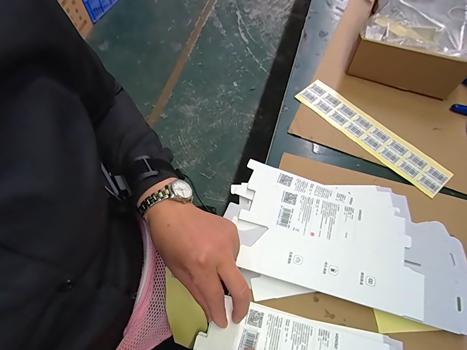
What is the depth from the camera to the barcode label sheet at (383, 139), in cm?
41.8
